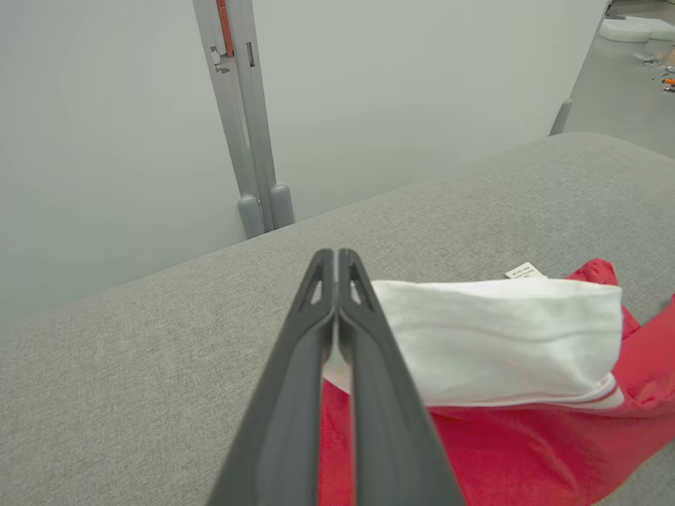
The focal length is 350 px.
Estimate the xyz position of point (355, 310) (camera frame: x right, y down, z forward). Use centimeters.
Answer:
(0.4, 1.3, 8.0)

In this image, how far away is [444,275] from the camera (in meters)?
0.334

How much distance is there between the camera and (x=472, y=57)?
744 mm

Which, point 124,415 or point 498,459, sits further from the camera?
point 124,415

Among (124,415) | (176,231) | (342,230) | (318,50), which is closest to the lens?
(124,415)

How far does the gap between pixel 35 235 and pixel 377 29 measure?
2.190 ft

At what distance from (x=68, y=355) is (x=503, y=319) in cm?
33.6

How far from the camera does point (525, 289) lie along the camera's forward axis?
11.3 cm

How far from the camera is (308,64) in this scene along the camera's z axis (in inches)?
22.53

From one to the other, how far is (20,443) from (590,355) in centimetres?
34.9

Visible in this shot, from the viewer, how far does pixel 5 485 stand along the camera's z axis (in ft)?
0.687

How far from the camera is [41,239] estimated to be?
519 mm

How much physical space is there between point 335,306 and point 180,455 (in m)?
0.213

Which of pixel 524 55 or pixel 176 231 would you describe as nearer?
pixel 176 231

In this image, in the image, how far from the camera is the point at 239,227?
0.706 meters

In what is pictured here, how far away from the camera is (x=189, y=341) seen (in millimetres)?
286

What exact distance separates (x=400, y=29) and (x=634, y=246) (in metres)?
0.516

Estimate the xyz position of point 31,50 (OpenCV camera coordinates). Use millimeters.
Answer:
(-373, -247, 381)

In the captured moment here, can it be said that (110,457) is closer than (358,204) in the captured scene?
Yes

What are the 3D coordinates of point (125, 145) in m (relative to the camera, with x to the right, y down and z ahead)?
(-0.323, -0.165, 0.502)

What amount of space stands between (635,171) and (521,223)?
250 mm

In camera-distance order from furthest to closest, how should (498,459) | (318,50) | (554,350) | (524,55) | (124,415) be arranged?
(524,55) > (318,50) > (124,415) > (498,459) > (554,350)

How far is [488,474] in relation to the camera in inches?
7.93
